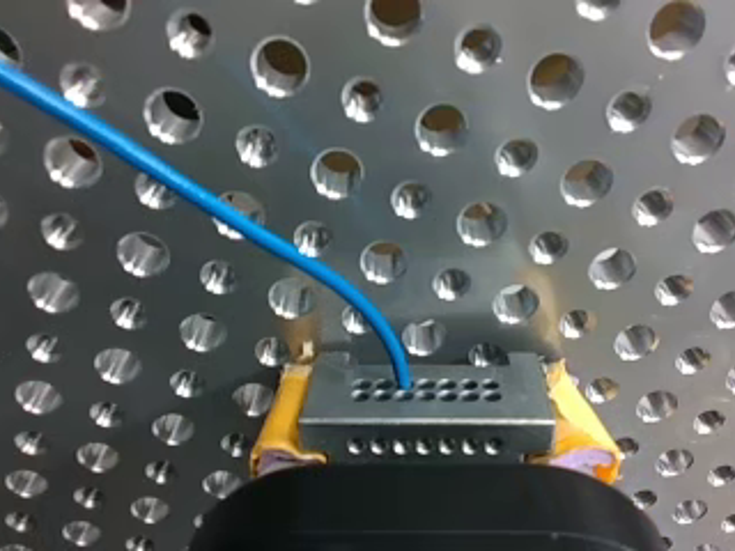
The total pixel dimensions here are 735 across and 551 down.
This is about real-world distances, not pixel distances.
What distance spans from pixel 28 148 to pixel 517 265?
0.293 ft

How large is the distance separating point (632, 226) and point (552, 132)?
0.026 metres

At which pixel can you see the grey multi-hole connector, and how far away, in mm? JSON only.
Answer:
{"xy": [426, 402], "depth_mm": 107}

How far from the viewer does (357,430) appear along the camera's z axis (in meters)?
0.105

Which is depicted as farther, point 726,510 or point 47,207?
point 726,510

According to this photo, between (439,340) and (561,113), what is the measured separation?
0.053 meters

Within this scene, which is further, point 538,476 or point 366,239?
point 366,239

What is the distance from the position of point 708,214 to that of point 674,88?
0.028 meters

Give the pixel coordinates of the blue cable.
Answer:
(155, 164)

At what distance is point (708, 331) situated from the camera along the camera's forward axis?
0.142 m

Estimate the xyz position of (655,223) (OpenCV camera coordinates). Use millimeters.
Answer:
(55, -10, 128)

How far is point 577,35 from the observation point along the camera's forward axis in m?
0.111

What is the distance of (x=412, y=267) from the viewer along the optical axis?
134mm

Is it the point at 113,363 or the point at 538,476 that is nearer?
the point at 538,476

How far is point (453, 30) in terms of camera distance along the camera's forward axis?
0.363 ft

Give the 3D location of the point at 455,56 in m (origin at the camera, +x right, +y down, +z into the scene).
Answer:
(0.014, -0.036, 0.113)

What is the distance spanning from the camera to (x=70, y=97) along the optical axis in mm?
117

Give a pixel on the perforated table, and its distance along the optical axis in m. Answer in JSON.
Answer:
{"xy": [669, 228], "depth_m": 0.129}

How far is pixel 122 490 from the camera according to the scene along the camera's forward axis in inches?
6.60

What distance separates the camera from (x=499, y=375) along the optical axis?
0.115 metres
